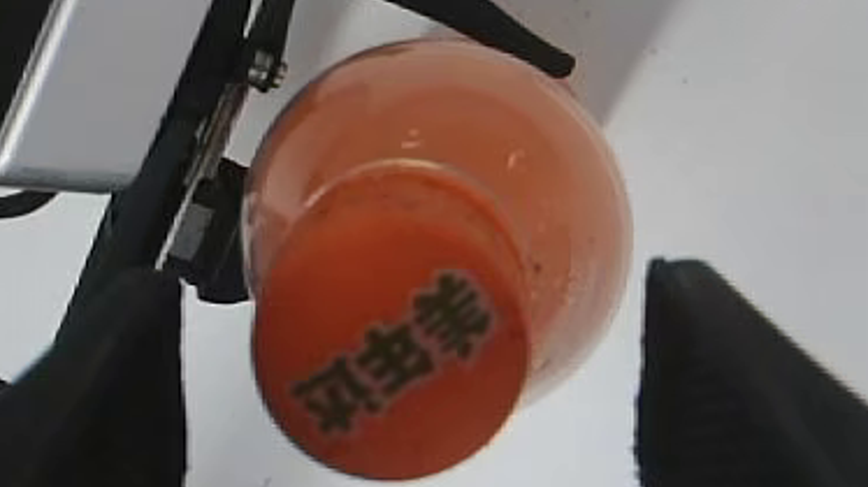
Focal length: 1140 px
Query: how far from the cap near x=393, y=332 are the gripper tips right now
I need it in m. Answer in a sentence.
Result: The straight-line distance between the gripper tips and the cap near x=393, y=332 is 0.008 m.
